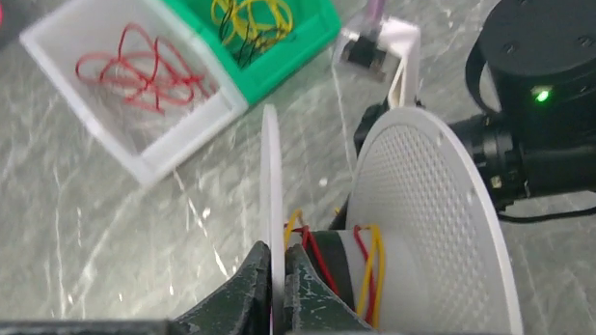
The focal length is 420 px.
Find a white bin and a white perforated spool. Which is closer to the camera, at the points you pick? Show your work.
White bin: pixel (150, 139), depth ≈ 40.3 cm
White perforated spool: pixel (420, 192), depth ≈ 18.9 cm
Compare the depths: 18.9 < 40.3
Closer to the camera: white perforated spool
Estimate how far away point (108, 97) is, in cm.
42.5
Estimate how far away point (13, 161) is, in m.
0.432
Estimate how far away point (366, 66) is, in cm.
24.0
